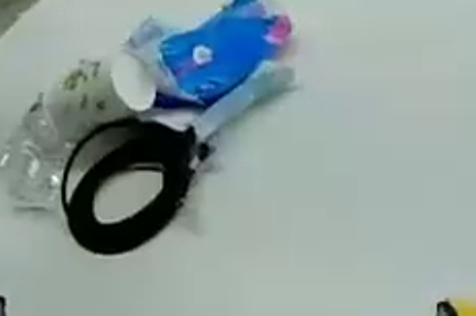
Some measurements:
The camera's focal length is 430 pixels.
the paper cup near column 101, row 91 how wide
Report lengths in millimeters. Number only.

55

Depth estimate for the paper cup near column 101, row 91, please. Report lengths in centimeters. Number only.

33.1

